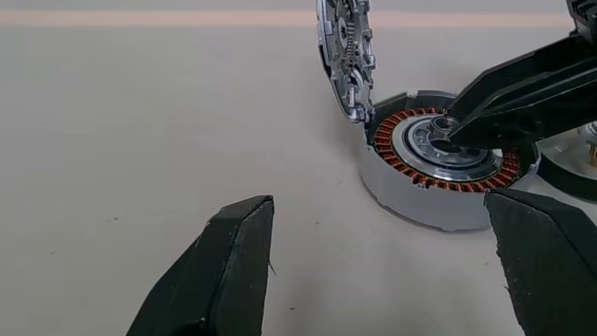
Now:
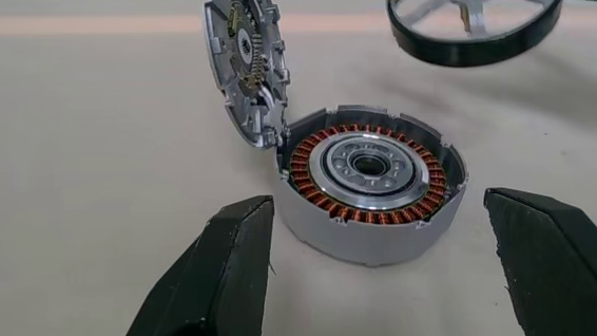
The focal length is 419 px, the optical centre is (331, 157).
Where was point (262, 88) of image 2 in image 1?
[353, 70]
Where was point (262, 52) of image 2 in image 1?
[354, 38]
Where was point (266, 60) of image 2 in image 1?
[357, 46]
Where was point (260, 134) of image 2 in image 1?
[353, 108]
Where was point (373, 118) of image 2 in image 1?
[450, 103]
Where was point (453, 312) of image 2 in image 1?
hidden
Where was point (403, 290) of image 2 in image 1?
[474, 256]
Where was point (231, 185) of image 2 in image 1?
[318, 158]
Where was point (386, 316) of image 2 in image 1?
[459, 276]
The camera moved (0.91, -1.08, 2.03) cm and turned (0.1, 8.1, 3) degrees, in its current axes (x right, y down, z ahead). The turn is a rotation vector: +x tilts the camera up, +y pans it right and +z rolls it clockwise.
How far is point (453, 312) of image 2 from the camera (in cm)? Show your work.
In image 1: hidden, so can't triangulate
Depth by eye ≈ 14.4 cm
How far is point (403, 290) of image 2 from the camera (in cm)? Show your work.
In image 1: (474, 256)
Lens distortion: small
Corrected for the turn = (474, 256) rotated by (-0.1, -8.1, -3) degrees = (415, 247)
Disparity in y = 247 − 290 = -43 px
Pixels from centre = 247 − 157 = 90 px
Depth = (focal length × move down − pixels from centre × move ahead) ÷ disparity = (419 × (-1.08) − 90 × 2.03) ÷ (-43) = (-452.52 − 182.7) ÷ (-43) = -635.22 ÷ (-43) = 14.8 cm
